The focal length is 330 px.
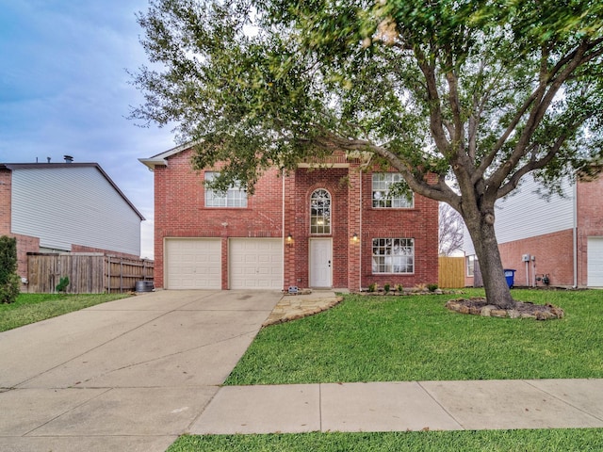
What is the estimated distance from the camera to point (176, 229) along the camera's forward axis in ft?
42.7

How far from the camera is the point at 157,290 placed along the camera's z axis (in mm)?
12820

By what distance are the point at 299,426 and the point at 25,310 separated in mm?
9097

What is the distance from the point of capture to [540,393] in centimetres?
366

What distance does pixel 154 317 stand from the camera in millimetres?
7758

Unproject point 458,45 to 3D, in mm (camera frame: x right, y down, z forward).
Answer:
(2357, -2710, 4973)

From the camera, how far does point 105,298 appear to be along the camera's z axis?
10430mm

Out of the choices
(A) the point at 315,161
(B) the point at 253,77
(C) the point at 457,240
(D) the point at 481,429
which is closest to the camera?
(D) the point at 481,429

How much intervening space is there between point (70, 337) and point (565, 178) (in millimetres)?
18301

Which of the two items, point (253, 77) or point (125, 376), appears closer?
point (125, 376)

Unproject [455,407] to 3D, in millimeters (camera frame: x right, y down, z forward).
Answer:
(1549, 1823, 3328)

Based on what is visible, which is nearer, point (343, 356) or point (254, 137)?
point (343, 356)

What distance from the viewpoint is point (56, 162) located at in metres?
17.2

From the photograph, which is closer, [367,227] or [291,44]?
[291,44]

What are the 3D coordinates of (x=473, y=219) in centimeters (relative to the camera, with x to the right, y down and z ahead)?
(421, -15, 810)

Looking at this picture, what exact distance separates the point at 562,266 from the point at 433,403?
51.0ft

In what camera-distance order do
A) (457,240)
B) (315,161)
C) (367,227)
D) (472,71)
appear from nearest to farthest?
(472,71) < (315,161) < (367,227) < (457,240)

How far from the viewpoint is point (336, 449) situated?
101 inches

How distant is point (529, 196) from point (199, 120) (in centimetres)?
1779

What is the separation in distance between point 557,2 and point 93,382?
7.38 metres

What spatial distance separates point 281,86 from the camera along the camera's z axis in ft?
20.2

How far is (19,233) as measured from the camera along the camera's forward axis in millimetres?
13758

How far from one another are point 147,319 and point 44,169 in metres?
12.8
